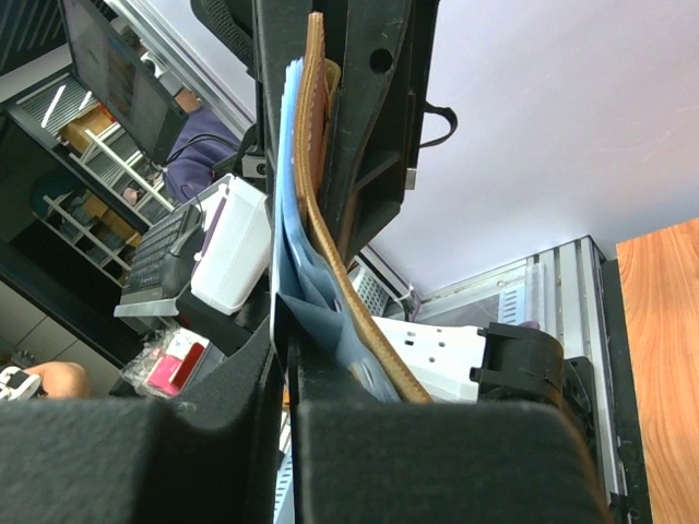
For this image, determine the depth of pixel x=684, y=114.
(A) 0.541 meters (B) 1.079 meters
(A) 0.541 meters
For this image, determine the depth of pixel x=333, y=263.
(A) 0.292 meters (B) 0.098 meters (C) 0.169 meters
(B) 0.098 meters
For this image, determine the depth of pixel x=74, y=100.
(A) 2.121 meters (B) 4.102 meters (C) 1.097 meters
(B) 4.102 meters
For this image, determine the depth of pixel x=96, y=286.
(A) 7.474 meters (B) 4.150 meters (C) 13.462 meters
(B) 4.150 meters
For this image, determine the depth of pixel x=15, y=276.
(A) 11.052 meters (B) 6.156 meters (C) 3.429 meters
(C) 3.429 meters
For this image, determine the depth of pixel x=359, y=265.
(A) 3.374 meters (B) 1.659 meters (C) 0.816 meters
(C) 0.816 meters
